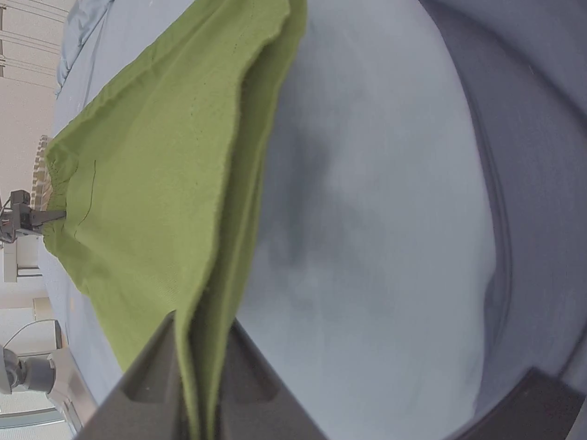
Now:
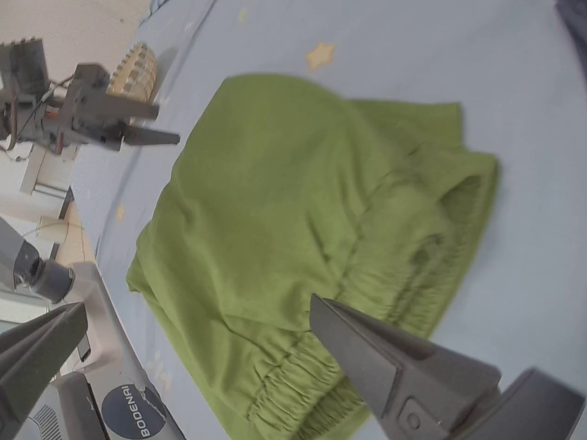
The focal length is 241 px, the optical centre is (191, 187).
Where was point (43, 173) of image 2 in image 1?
[21, 257]
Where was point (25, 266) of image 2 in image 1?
[14, 367]
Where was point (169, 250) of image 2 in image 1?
moved
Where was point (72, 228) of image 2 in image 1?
hidden
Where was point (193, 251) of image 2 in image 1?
moved
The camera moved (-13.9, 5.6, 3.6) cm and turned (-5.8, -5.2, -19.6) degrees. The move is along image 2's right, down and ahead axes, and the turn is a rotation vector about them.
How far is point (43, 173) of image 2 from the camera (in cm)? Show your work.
In image 1: (21, 257)
Lens distortion: too large to triangulate
Depth by eye: about 306.6 cm
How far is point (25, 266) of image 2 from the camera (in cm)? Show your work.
In image 1: (14, 367)
Lens distortion: too large to triangulate
Depth by eye: about 39.9 cm
